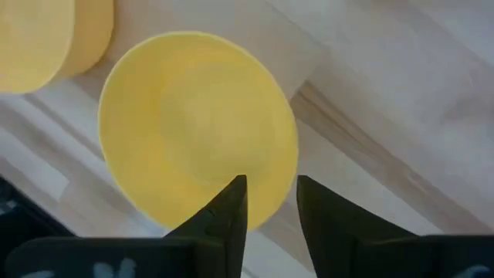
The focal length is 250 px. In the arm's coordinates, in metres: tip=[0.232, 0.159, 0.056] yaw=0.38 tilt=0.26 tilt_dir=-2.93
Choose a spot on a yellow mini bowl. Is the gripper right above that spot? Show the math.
Yellow mini bowl: pixel (197, 128)
Spot straight below the gripper: (281, 157)
Error right in the image ≈ -0.058 m
Error up in the image ≈ 0.007 m
Image right, in the arm's axes = (cos(yaw), sin(yaw)) = (cos(0.38), sin(0.38)) = (0.929, 0.371)
Image up, in the arm's axes = (-sin(yaw), cos(yaw)) = (-0.371, 0.929)
Move = error right * image right + error up * image up = -0.058 * (0.929, 0.371) + 0.007 * (-0.371, 0.929) = (-0.056, -0.015) m
Target = tip + move = (0.232, 0.159) + (-0.056, -0.015) = (0.176, 0.144) m
Distance to move = sqrt((-0.056)^2 + (-0.015)^2) = 0.058 m
Lined up (within 0.02 m)? 0.058 >= 0.02, so no
